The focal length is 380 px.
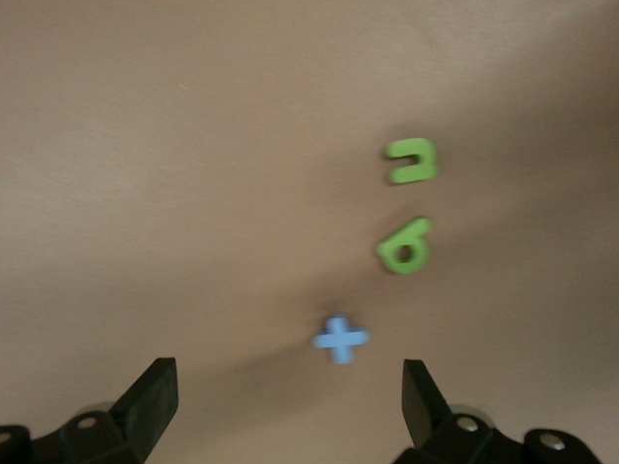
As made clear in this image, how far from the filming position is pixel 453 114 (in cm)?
21.4

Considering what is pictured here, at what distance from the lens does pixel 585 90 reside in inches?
8.40

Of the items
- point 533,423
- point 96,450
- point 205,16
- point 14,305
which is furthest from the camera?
point 533,423

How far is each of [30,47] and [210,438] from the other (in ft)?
0.810

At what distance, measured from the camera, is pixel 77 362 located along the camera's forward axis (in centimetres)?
23.1

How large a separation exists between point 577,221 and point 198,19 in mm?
244

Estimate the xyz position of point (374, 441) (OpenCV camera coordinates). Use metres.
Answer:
(0.042, 0.137, 0.246)

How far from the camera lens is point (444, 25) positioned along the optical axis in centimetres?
20.6

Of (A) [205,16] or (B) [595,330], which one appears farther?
(B) [595,330]

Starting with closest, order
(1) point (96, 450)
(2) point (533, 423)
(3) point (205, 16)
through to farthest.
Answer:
(1) point (96, 450)
(3) point (205, 16)
(2) point (533, 423)

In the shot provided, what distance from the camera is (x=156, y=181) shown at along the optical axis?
215 millimetres

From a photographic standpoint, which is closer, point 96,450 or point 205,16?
point 96,450

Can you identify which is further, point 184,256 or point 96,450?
point 184,256

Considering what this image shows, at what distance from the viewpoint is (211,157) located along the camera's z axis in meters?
0.214

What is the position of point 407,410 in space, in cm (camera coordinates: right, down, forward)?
(3.6, 6.6, 14.0)

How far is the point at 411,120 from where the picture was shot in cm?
21.4

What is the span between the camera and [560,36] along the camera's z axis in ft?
0.683

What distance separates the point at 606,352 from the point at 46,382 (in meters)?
0.352

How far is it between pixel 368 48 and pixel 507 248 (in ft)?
0.463

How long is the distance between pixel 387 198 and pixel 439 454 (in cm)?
15.1

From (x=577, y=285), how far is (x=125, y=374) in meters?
0.284

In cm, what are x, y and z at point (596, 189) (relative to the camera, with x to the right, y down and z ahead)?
(17.0, -2.5, 22.3)

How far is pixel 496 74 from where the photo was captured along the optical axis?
8.30 inches
